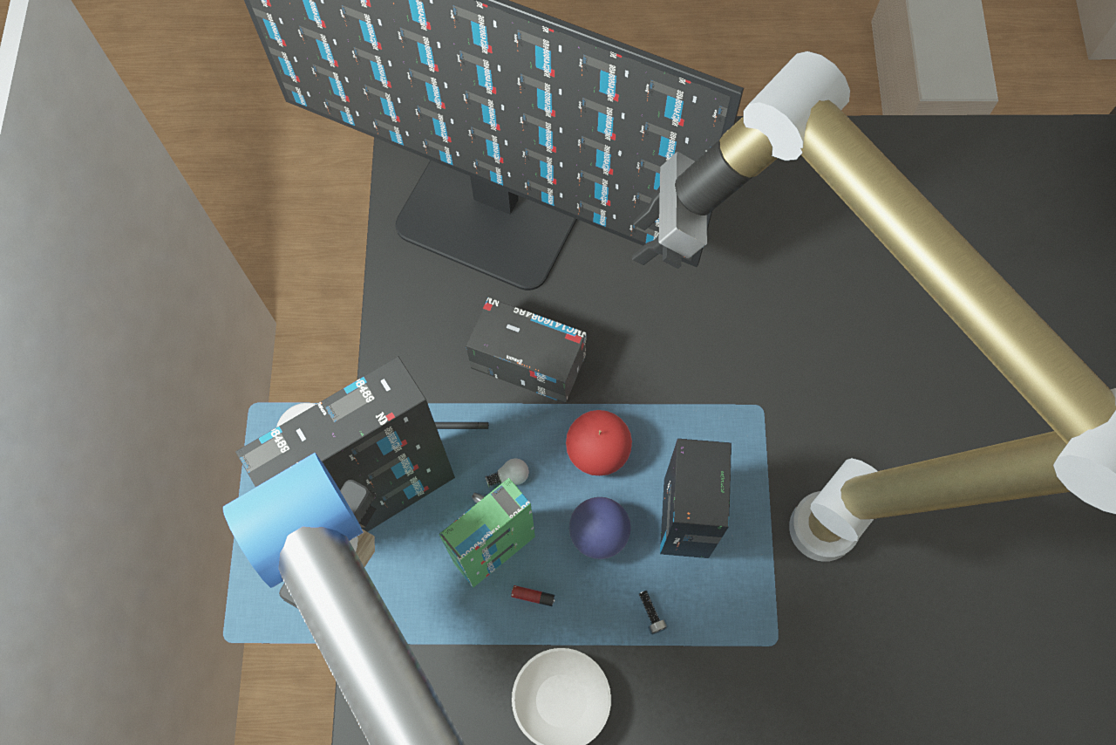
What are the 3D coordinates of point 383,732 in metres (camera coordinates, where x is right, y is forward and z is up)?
(-0.120, 0.744, -0.248)

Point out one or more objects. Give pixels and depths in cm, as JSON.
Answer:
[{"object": "ball", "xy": [600, 528], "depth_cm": 123.7}]

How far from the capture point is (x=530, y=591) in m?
1.271

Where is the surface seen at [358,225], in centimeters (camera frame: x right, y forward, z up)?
(-42.6, 231.3, 31.4)

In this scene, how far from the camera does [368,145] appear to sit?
93.81 inches

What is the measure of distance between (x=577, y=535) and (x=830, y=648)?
324 mm

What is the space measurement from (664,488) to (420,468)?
296 millimetres

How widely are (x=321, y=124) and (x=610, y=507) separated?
4.834ft

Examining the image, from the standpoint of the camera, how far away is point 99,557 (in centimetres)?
138.5

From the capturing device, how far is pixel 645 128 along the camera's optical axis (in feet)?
3.650

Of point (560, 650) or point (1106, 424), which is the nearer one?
point (1106, 424)

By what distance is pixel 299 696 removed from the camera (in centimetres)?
197.2

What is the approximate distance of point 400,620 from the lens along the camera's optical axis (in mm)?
1273

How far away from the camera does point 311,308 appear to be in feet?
7.366

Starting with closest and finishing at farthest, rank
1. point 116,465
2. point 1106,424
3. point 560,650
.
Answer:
1. point 1106,424
2. point 560,650
3. point 116,465

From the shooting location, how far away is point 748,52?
2.462 meters

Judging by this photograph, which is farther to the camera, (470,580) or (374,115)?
(374,115)

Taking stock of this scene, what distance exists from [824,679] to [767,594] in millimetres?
113
